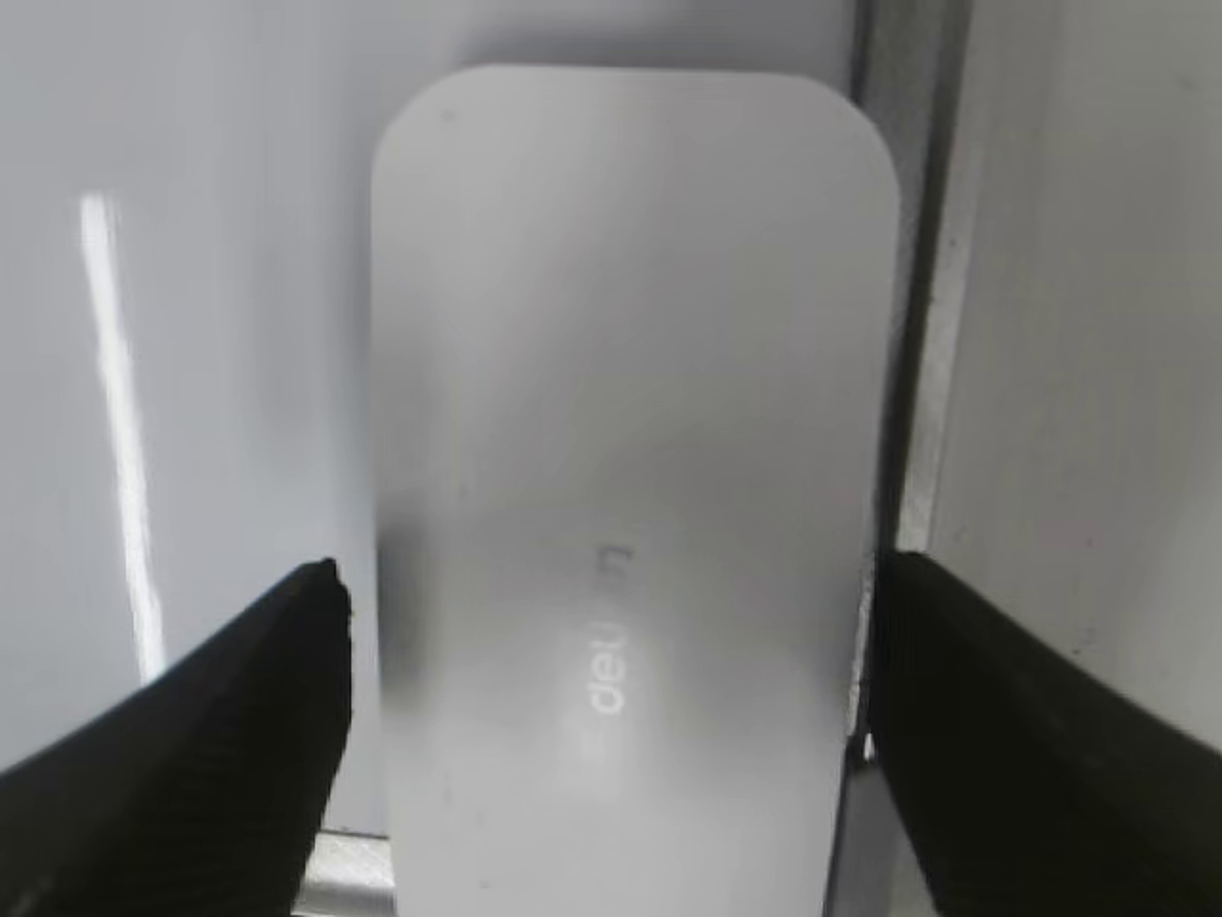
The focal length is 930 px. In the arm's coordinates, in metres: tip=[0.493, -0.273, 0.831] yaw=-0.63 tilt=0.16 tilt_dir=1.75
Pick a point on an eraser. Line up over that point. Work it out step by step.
Eraser: at (631, 495)
Spot straight below the gripper: (608, 608)
Error right in the picture ≈ 0.002 m
Error up in the picture ≈ 0.015 m
Picture right, in the arm's axes = (cos(yaw), sin(yaw)) = (cos(-0.63), sin(-0.63)) = (0.808, -0.589)
Picture up, in the arm's axes = (-sin(yaw), cos(yaw)) = (0.589, 0.808)
Move = error right × picture right + error up × picture up = 0.002 × (0.808, -0.589) + 0.015 × (0.589, 0.808) = (0.010, 0.011) m
Target = tip + move = (0.493, -0.273) + (0.010, 0.011) = (0.503, -0.262) m
Distance to move = √(0.010² + 0.011²) = 0.015 m
Lined up already (within 0.02 m)? 0.015 < 0.02, so yes
